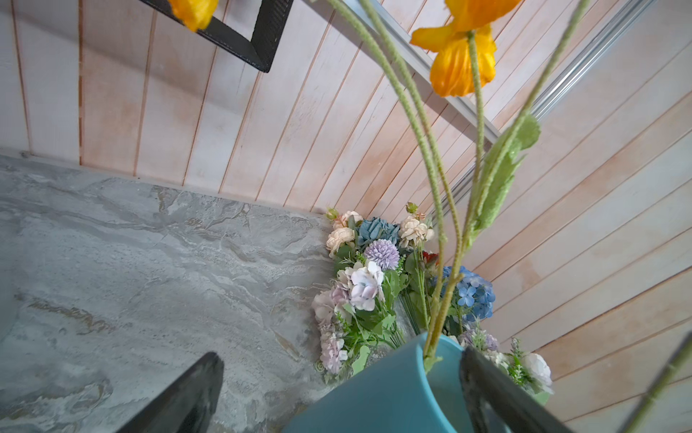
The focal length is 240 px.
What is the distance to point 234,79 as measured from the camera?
391mm

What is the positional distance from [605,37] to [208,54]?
35.10 inches

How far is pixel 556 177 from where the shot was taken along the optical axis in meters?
0.656

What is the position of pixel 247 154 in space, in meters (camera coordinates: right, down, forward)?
(-0.181, -0.126, 0.480)

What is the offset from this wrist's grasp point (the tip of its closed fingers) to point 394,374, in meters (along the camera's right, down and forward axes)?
(0.037, 0.040, 0.062)

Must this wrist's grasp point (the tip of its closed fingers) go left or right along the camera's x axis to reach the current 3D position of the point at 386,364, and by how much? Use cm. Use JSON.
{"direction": "right", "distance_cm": 3.4}

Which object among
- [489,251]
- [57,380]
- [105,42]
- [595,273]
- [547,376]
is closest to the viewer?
[57,380]

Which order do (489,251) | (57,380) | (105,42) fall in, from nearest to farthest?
(57,380)
(105,42)
(489,251)

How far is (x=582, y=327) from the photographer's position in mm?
590

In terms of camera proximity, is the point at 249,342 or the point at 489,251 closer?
the point at 249,342

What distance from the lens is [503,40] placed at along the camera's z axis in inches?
21.01

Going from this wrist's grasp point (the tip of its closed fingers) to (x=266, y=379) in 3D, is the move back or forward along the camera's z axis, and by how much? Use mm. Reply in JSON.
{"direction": "forward", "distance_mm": 202}

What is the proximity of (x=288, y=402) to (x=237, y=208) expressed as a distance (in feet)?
1.050

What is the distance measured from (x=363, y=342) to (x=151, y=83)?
469 mm

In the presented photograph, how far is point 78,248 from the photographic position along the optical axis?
11.16 inches

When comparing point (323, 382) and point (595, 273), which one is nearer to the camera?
point (323, 382)

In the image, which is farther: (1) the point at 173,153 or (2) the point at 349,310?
(1) the point at 173,153

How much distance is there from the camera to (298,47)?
0.399 metres

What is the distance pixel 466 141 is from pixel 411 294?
46.2 centimetres

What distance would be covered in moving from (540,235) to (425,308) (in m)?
0.455

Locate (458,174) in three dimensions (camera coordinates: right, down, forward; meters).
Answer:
(0.398, -0.152, 0.805)

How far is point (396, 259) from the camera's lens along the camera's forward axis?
0.433 meters

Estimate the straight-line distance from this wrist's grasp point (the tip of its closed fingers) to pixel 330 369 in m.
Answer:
0.272

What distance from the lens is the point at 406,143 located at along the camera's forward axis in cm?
63.2

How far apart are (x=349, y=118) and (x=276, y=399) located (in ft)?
1.563

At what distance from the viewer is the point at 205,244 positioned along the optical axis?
378 mm

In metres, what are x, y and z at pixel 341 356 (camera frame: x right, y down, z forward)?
(0.003, 0.169, 0.330)
